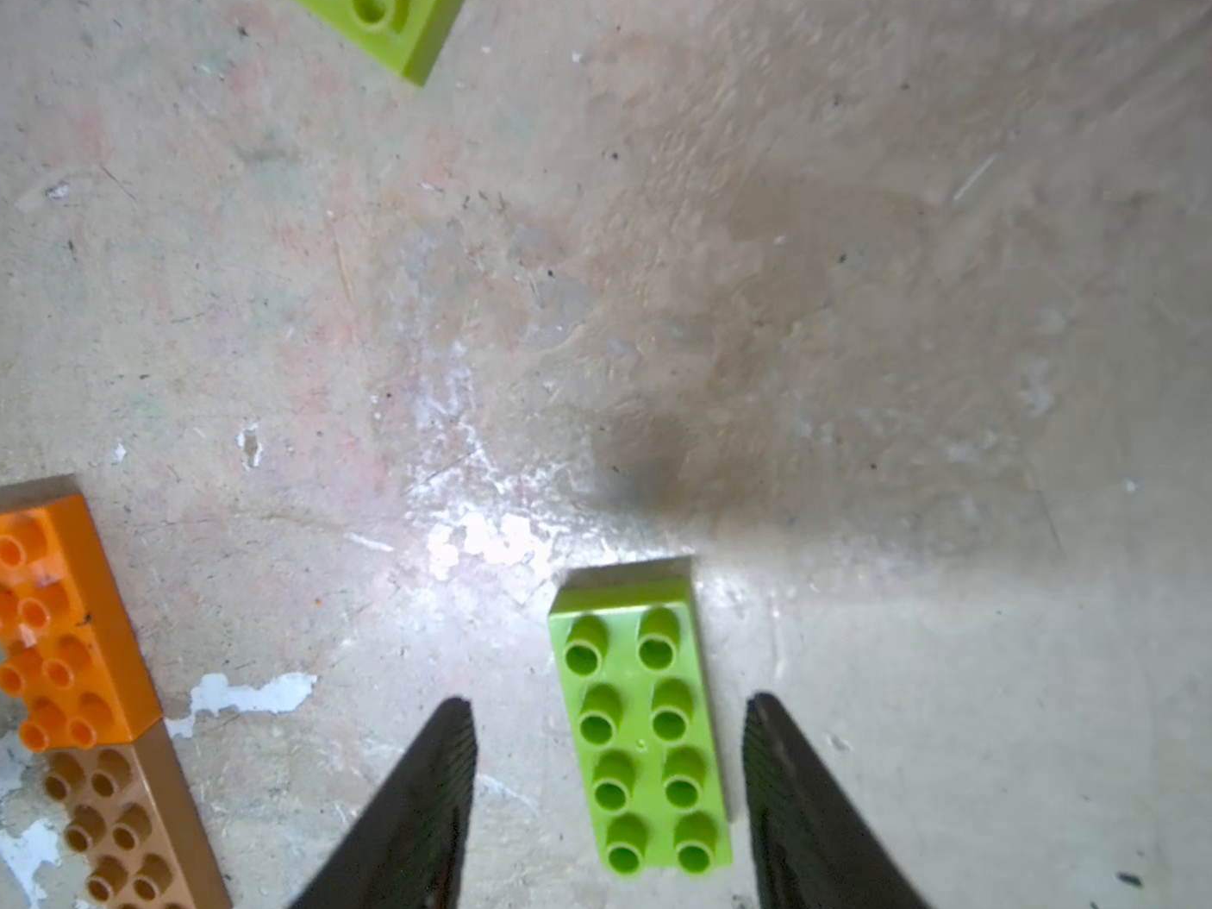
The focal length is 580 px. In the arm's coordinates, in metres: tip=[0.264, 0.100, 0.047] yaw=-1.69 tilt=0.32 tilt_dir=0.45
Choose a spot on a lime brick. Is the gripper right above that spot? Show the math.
Lime brick: at (639, 742)
Spot straight below the gripper: (631, 629)
Gap right in the image ~ 0.001 m
Gap up in the image ~ -0.027 m
Image right, in the arm's axes = (cos(yaw), sin(yaw)) = (cos(-1.69), sin(-1.69)) = (-0.119, -0.993)
Image up, in the arm's axes = (-sin(yaw), cos(yaw)) = (0.993, -0.119)
Move = gap right * image right + gap up * image up = 0.001 * (-0.119, -0.993) + (-0.027) * (0.993, -0.119) = (-0.027, 0.002) m
Goal = tip + move = (0.264, 0.100) + (-0.027, 0.002) = (0.237, 0.102) m
Length of the move = sqrt((-0.027)**2 + 0.002**2) = 0.027 m
Lined up (within 0.02 m)? 0.027 >= 0.02, so no
